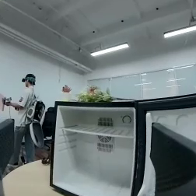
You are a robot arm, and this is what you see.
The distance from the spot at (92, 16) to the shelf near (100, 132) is 3.64 meters.
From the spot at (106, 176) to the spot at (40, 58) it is 3.84 meters.
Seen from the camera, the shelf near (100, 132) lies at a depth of 0.57 meters.
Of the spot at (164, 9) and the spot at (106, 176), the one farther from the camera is the spot at (164, 9).
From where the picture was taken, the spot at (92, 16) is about 3.06 meters away.
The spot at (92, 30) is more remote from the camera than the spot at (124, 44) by 0.61 meters.
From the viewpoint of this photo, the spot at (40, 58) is 3.46 meters away.
